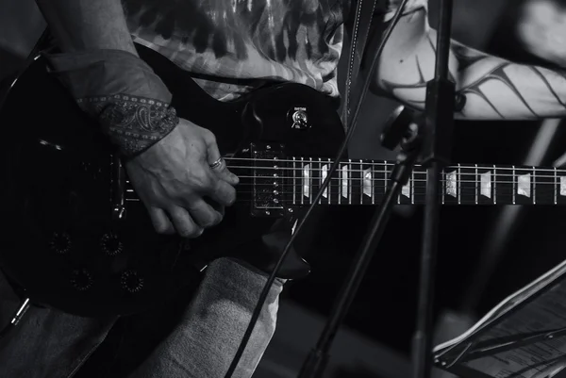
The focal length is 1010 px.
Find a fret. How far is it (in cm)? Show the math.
Pixel: (294, 181)
Edges: (293, 156), (294, 204)
Size in pixels = sqrt((294 - 293)^2 + (204 - 156)^2) = 48 px
Real size ≈ 5.6 cm
Depth = focal length * real size / size in pixels = 1010 * 5.6 / 48 = 117.8 cm
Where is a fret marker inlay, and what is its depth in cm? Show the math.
Pixel: (307, 181)
Edges: (307, 164), (307, 197)
Size in pixels = 197 - 164 = 33 px
Real size ≈ 4.0 cm
Depth = focal length * real size / size in pixels = 1010 * 4.0 / 33 = 122.4 cm
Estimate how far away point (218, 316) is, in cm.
126.7
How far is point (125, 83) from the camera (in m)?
1.058
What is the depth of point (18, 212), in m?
1.044
